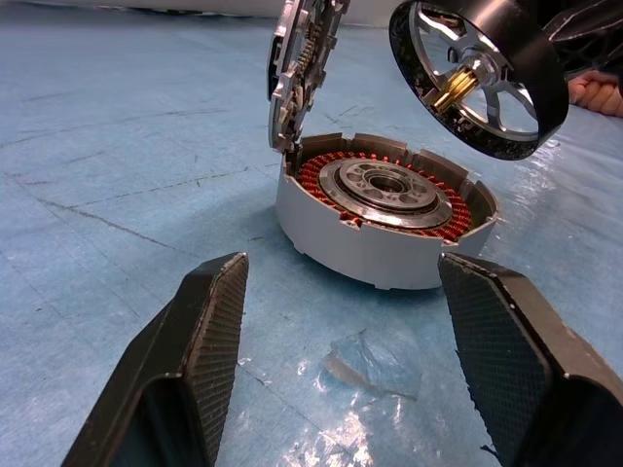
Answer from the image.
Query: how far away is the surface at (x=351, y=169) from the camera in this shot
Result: 17.1 cm or so.
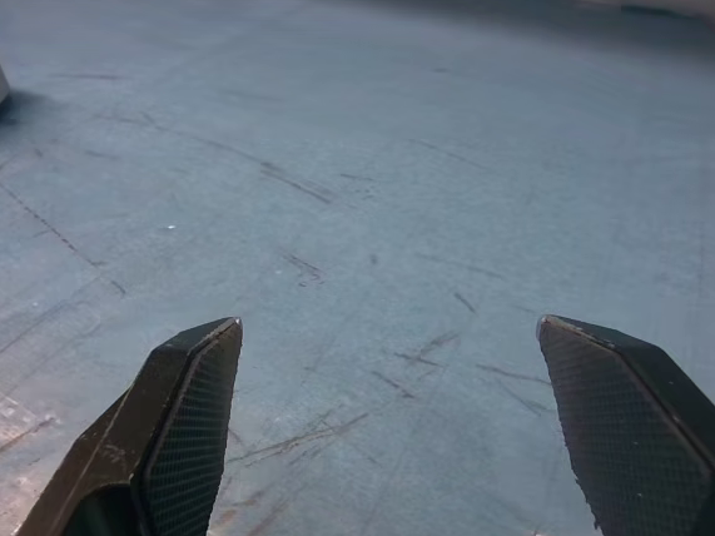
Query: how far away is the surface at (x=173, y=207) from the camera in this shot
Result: 21.9 cm or so.
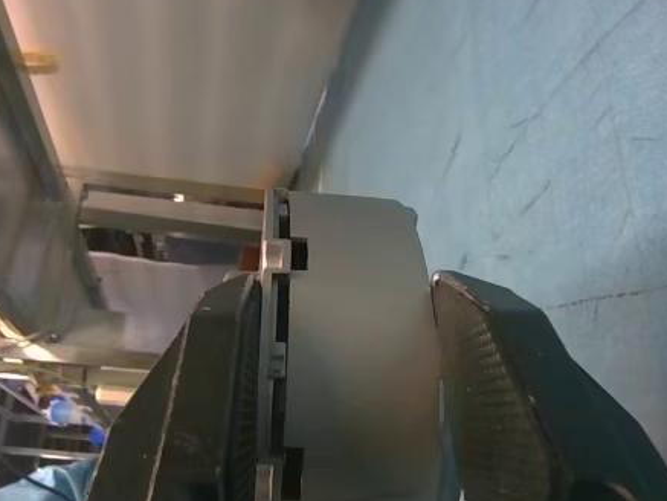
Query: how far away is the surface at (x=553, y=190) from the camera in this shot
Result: 23.8 cm or so.
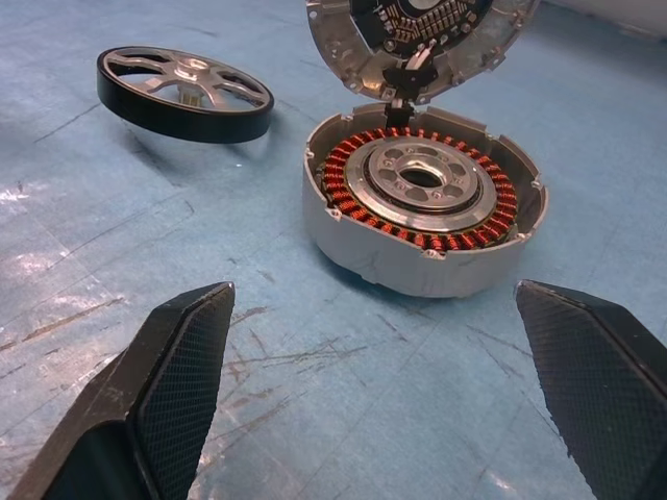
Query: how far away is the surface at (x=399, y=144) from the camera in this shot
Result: 18.8 cm or so.
